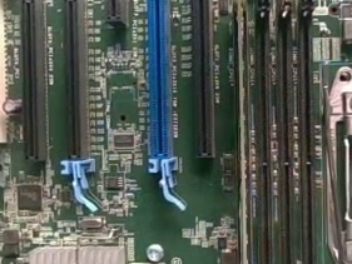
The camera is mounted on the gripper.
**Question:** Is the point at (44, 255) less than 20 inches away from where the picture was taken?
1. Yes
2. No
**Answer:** 1

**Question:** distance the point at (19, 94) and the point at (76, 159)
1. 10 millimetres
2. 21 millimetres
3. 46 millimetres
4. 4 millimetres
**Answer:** 3

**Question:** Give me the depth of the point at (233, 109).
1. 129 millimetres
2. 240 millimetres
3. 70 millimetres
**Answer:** 2

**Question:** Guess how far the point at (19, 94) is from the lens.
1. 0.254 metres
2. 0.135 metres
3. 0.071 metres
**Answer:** 1

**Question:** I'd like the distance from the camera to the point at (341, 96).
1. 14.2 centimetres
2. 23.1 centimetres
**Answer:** 2

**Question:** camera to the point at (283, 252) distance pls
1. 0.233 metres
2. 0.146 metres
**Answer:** 1

